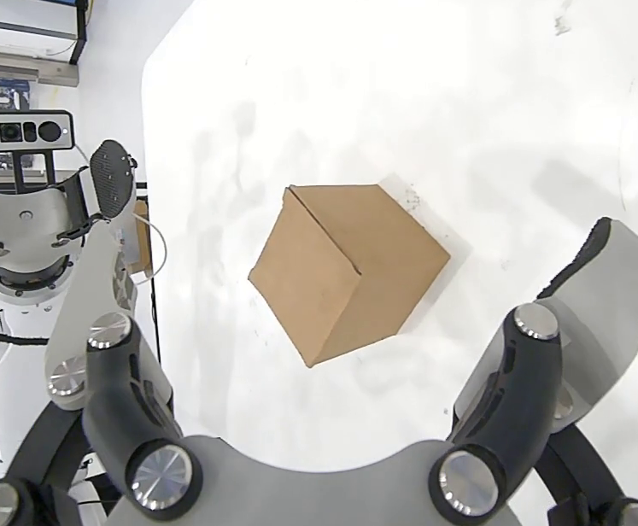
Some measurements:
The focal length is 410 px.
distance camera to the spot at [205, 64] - 0.499 metres.
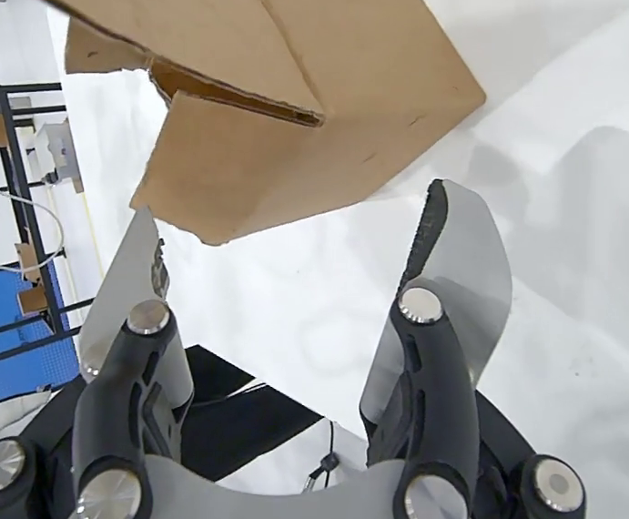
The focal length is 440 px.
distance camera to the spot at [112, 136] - 0.471 metres.
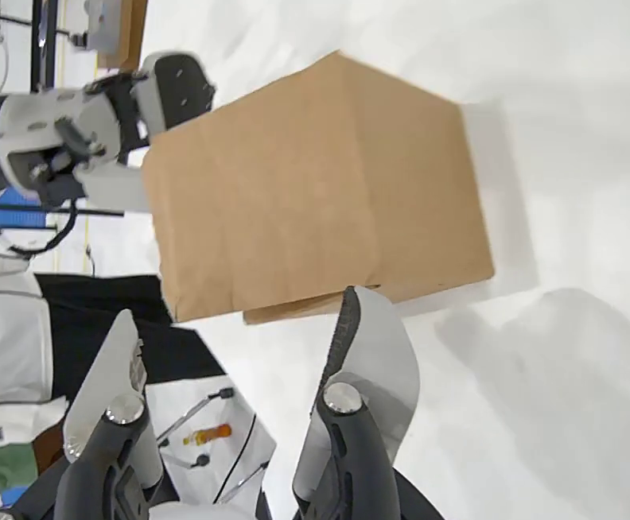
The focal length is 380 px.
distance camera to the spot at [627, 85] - 0.147 metres.
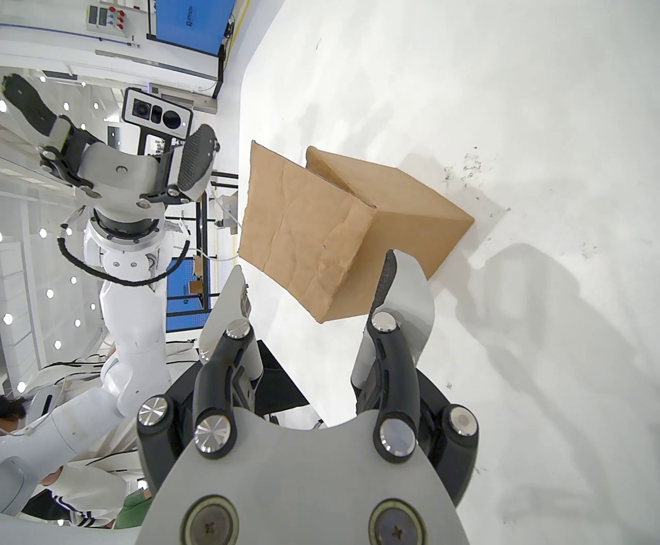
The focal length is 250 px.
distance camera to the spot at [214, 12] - 2.564 metres.
